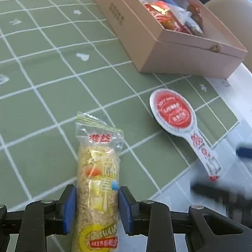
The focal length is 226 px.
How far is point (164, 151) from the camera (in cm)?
21.8
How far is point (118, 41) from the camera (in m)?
0.292
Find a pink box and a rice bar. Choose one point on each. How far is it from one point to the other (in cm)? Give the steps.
Pink box: pixel (163, 29), depth ≈ 21.5 cm
Rice bar: pixel (98, 180), depth ≈ 14.5 cm
Difference in the image plane ≈ 16.1 cm
Depth difference = 21.5 - 14.5 = 7.0 cm
Straight-line distance = √(difference in the image plane² + depth difference²) = √(16.1² + 7.0²) = 17.6 cm
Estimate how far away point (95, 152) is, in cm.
15.7
